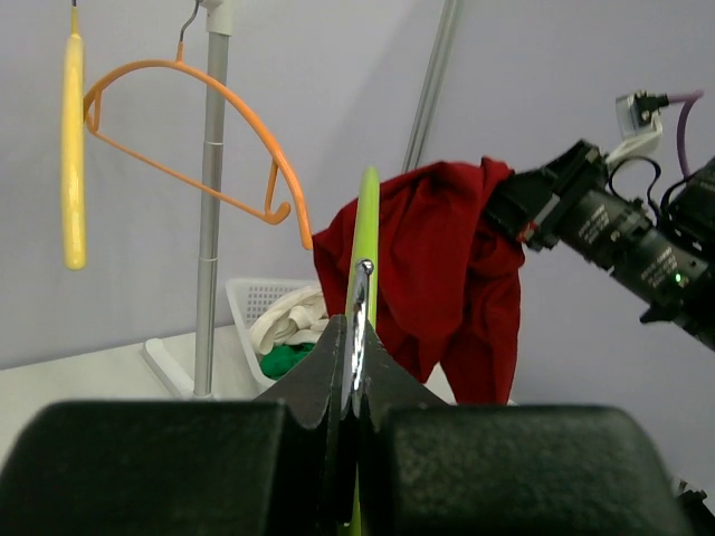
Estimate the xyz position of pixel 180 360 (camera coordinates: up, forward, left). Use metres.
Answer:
(-0.151, 0.745, 0.307)

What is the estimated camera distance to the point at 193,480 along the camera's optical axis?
3.0 centimetres

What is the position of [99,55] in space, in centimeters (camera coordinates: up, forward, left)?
(28.5, 56.6, 34.1)

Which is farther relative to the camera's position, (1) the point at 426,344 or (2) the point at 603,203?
(1) the point at 426,344

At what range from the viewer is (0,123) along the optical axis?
20.74 inches

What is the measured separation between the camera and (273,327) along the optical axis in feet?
2.505

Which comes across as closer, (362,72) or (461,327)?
(461,327)

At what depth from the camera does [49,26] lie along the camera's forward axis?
52.2 cm

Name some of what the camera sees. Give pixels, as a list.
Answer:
- lime-green hanger (366, 223)

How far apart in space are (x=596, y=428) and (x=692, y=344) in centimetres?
87.2

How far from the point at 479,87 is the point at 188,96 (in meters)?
0.596

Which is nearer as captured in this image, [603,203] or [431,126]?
[603,203]

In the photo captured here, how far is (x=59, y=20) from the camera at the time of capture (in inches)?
20.71

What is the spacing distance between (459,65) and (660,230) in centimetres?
73.9

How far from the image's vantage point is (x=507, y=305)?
43.1 cm

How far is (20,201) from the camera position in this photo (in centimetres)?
57.1

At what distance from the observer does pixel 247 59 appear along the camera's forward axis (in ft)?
2.307

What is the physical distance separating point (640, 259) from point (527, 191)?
4.20 inches
